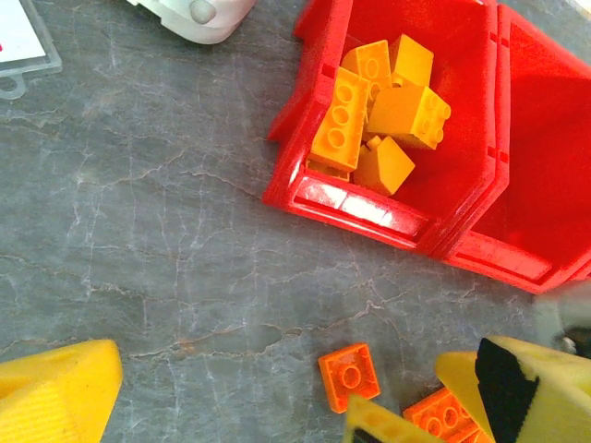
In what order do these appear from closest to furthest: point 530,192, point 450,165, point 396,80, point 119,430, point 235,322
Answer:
point 119,430 < point 235,322 < point 450,165 < point 396,80 < point 530,192

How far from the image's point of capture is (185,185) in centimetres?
21.5

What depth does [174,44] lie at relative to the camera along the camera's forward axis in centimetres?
23.1

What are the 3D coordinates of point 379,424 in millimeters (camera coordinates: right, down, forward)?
(39, 90, 161)

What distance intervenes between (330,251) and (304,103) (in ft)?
0.33

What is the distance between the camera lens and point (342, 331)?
0.778 feet

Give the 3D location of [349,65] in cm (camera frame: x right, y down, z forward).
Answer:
(4.0, -10.6, 24.5)

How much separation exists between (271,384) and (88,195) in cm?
14.8

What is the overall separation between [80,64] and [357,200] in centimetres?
17.7

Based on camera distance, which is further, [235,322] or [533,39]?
[533,39]

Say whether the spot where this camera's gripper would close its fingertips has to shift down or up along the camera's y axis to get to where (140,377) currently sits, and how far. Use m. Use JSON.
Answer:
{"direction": "down", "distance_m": 0.045}

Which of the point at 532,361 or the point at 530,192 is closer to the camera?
the point at 532,361

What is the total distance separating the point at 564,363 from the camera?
0.07 m

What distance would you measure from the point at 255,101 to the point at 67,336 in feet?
0.58

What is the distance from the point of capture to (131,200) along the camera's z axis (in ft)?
0.66

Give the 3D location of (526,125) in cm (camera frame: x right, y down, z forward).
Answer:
(21.5, -8.9, 32.8)

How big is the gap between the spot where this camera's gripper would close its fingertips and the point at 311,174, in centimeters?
12.2

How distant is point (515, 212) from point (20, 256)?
1.179ft

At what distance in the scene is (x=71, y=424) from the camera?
75 mm

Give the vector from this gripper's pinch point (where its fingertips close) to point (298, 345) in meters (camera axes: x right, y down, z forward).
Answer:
(0.004, 0.041, 0.130)

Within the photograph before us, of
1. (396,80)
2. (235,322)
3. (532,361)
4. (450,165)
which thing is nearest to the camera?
(532,361)

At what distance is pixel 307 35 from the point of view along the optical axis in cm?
26.1

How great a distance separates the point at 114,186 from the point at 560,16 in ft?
1.84

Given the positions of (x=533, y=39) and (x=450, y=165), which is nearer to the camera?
(x=450, y=165)

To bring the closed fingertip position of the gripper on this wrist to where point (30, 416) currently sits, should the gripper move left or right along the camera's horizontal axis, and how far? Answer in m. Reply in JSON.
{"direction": "left", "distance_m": 0.048}

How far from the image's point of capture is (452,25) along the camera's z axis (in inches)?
10.33

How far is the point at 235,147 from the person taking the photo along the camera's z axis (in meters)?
0.23
